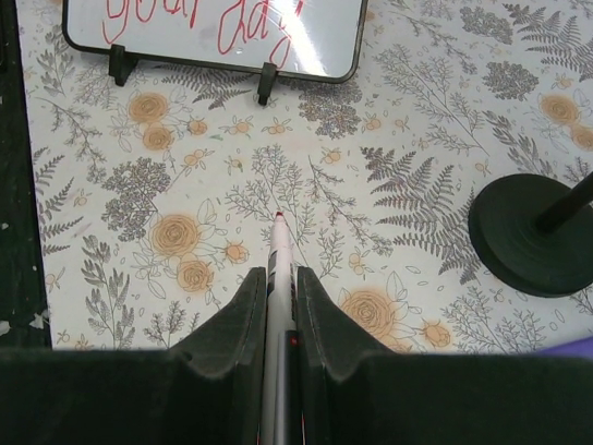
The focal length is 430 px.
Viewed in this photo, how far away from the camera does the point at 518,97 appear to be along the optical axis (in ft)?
1.496

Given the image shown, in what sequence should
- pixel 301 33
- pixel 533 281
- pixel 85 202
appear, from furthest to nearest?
1. pixel 301 33
2. pixel 85 202
3. pixel 533 281

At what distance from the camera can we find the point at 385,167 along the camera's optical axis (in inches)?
15.94

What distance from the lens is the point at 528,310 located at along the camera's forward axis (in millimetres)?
347

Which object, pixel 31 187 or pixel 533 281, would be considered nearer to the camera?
pixel 533 281

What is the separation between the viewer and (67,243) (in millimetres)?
352

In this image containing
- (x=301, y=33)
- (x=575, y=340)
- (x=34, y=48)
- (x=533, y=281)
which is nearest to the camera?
(x=575, y=340)

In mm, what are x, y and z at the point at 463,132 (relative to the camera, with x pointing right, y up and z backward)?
(167, 90, -430)

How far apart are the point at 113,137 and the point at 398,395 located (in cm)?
42.4

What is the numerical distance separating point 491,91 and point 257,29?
0.832 ft

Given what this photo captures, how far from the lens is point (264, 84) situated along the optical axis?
1.344 ft

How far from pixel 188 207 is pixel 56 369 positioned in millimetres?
350

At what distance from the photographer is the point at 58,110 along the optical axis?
41.5cm

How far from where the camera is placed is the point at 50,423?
30mm

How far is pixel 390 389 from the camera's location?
3.4 cm

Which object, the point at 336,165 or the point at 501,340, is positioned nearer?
the point at 501,340

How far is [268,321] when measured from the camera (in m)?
0.121

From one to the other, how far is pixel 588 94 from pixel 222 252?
0.424 m

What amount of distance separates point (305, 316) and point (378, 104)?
0.379m

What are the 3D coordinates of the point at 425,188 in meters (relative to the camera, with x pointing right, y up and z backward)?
(0.119, 0.032, -0.396)

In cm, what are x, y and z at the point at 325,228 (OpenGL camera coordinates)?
(2.5, -0.5, -37.1)

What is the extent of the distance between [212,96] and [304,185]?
14.0 centimetres

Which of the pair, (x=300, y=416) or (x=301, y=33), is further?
(x=301, y=33)
